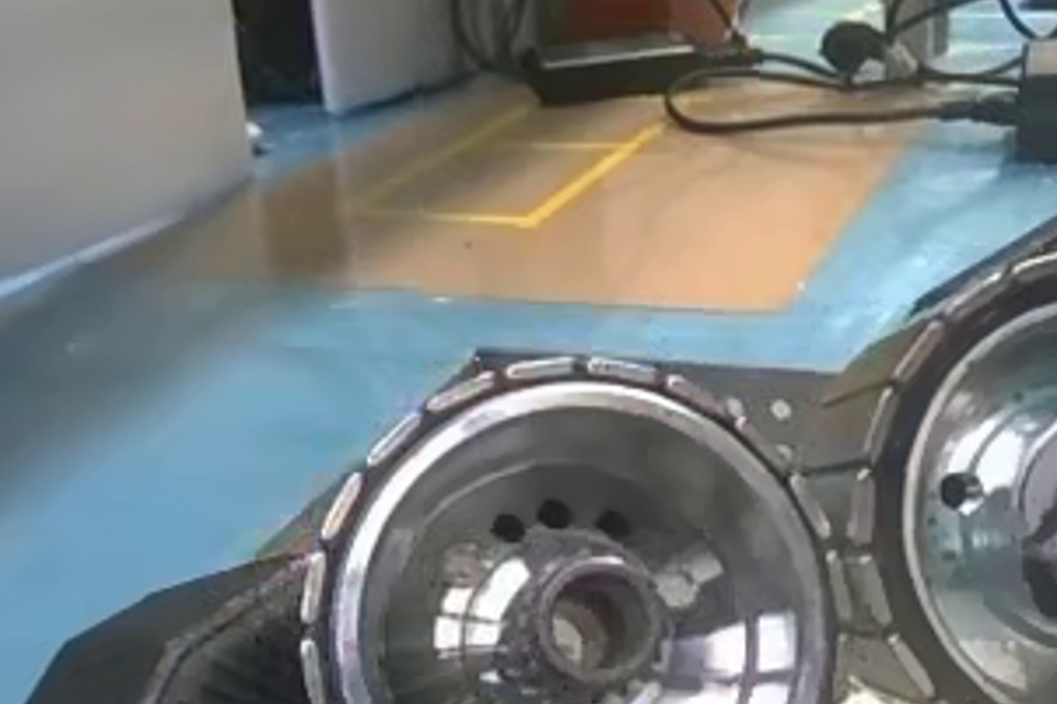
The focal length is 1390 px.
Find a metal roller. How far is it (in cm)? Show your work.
Pixel: (565, 604)
Endpoints: (308, 656), (831, 612)
Size in pixels = sqrt((831 - 308)^2 + (656 - 612)^2) = 525 px
Actual size: about 3.4 cm
Depth = focal length * actual size / size in pixels = 1390 * 3.4 / 525 = 9.0 cm
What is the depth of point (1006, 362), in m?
0.103
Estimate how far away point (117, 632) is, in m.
0.087
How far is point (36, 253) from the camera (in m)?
0.683
